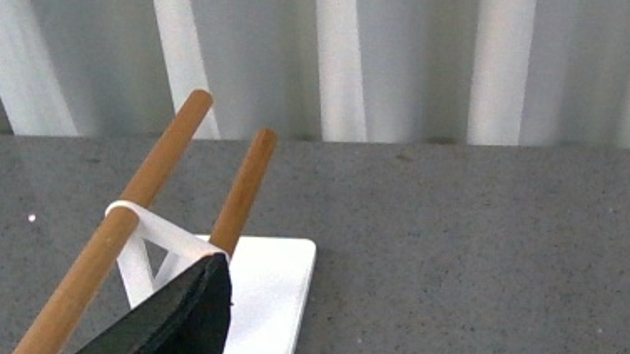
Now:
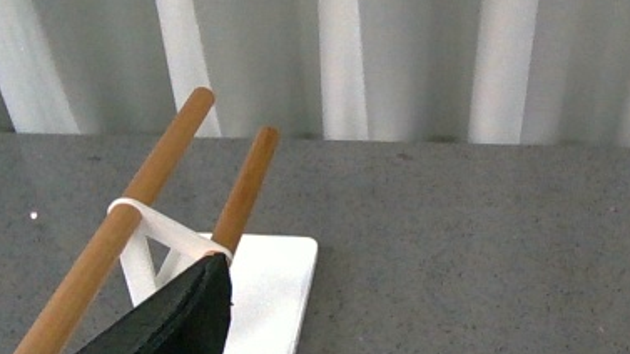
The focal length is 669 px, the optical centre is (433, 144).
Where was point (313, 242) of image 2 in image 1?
[311, 244]
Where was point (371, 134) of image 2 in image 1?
[370, 136]
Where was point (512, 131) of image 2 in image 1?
[510, 132]
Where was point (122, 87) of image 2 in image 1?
[121, 89]
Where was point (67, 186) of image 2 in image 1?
[66, 188]
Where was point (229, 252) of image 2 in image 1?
[227, 254]
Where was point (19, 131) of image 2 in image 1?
[17, 133]
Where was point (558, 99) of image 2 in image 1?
[557, 100]
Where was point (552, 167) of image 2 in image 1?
[550, 168]
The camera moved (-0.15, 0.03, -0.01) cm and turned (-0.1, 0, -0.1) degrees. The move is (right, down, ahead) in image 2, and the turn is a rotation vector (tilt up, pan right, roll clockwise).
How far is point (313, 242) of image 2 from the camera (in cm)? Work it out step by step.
Match in image 1: (311, 244)
Lens distortion: small
Without the rotation = (311, 244) rotated by (0.1, 0, 0.1) degrees = (311, 243)
Parallax in x = 311 − 313 = -2 px, too small to triangulate
Depth ≈ 51.5 cm
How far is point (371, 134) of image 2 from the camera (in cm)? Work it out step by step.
Match in image 1: (370, 136)
Lens distortion: small
Without the rotation = (370, 136) rotated by (0.1, 0, 0.1) degrees = (370, 135)
Parallax in x = 370 − 371 = -1 px, too small to triangulate
Depth ≈ 65.4 cm
